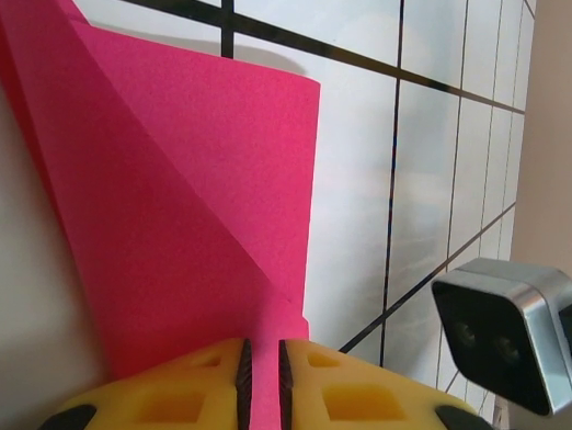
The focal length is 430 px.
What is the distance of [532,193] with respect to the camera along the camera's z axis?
1.822ft

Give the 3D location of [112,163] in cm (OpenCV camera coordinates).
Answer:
(-2.7, -0.8, 6.5)

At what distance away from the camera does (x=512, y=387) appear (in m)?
0.15

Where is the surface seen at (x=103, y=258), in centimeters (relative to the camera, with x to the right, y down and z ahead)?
(-2.9, 0.7, 6.7)

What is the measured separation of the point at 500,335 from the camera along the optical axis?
146 mm

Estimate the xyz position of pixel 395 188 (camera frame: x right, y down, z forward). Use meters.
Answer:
(0.045, -0.011, 0.181)

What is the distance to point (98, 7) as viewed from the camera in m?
0.06

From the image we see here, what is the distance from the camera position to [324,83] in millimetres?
125

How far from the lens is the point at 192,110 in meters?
0.08

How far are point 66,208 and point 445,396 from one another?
0.07 meters

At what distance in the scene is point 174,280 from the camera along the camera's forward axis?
79mm

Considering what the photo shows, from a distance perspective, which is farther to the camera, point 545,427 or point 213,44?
point 545,427

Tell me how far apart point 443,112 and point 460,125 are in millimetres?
40

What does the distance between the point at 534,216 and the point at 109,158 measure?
0.60 metres

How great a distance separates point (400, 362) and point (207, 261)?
16.3 cm

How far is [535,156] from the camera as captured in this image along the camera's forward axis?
21.51 inches

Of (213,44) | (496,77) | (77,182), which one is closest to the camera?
(77,182)

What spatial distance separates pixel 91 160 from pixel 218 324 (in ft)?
0.14

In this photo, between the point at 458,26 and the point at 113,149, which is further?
the point at 458,26

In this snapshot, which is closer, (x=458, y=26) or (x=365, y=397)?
(x=365, y=397)

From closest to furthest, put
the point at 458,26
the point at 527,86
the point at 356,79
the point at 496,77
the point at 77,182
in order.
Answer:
the point at 77,182 → the point at 356,79 → the point at 458,26 → the point at 496,77 → the point at 527,86

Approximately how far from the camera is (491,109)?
0.33 metres

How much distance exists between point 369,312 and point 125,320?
0.12 m
